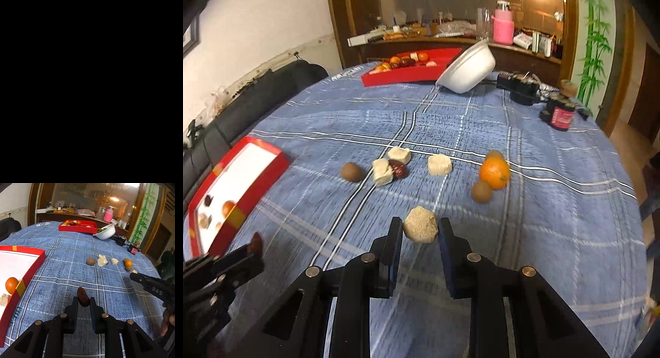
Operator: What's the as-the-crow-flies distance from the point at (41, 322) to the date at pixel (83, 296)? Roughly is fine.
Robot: ~7 cm
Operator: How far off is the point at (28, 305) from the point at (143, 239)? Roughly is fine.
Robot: ~114 cm
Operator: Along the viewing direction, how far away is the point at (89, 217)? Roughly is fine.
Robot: ~74 cm
